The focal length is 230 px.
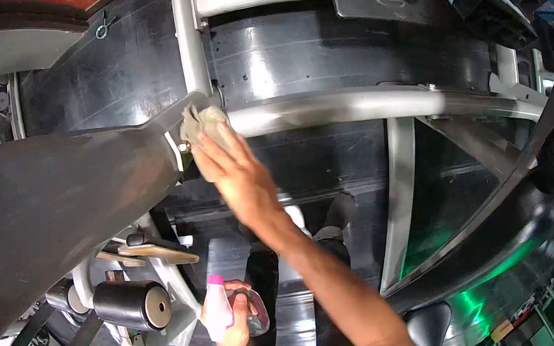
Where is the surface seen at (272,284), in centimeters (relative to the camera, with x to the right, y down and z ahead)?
(-1.5, 35.5, 67.4)

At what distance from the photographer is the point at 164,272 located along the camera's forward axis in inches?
33.98

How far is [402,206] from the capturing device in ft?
2.411

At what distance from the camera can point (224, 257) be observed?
3.115 ft

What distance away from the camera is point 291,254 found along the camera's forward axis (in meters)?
0.290

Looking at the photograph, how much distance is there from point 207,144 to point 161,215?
0.638 meters

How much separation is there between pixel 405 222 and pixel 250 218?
0.691m

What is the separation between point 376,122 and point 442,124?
33.3 cm

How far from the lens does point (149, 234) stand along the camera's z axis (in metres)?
0.771

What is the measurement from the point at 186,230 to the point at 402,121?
88.6 cm

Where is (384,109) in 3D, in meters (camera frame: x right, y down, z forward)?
(0.178, -0.111, 0.345)

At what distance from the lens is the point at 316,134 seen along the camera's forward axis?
728mm

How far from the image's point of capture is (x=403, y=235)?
769 millimetres

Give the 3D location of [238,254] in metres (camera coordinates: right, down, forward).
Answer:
(-0.171, 0.357, 0.954)

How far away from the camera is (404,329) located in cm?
20.8

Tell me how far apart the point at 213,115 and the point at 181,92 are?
461 mm

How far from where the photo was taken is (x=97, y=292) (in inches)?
15.70
